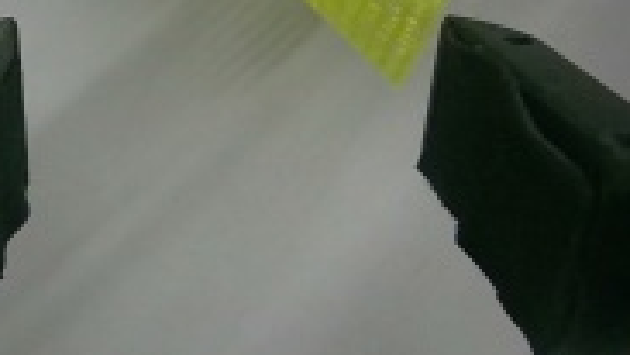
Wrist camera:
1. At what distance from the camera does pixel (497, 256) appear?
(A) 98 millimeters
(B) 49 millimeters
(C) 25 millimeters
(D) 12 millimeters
(A) 98 millimeters
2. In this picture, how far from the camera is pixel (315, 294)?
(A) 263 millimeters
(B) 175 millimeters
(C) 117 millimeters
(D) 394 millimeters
(B) 175 millimeters
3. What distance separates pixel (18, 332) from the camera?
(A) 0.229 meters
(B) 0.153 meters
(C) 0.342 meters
(B) 0.153 meters
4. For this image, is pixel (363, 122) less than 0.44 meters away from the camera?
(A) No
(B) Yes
(B) Yes
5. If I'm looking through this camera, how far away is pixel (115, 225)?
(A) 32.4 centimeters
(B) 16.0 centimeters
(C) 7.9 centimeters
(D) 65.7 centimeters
(B) 16.0 centimeters
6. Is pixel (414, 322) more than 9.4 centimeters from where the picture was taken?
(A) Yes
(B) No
(A) Yes
